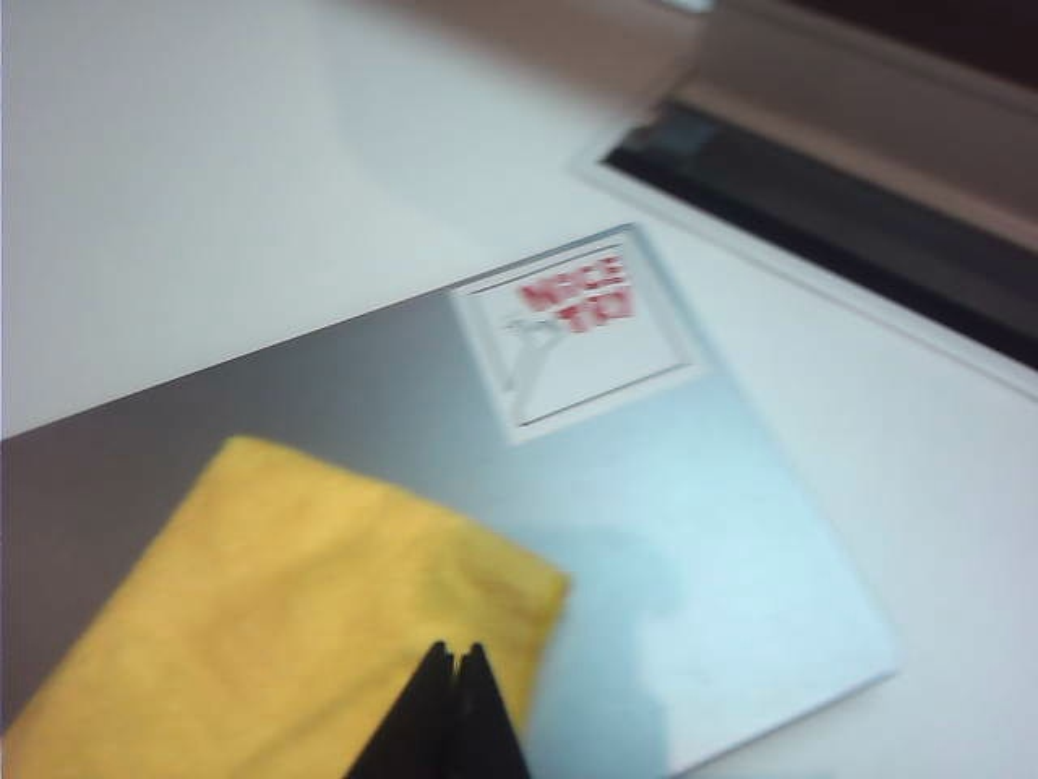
(1) For a 21 cm opening, is the white sticker @ (574, 331) narrow enough?
1. Yes 2. No
Solution: 1
(2) Of the two, the white sticker @ (574, 331) and the yellow rag @ (253, 648), which one is farther back?
1. the white sticker 2. the yellow rag
Solution: 1
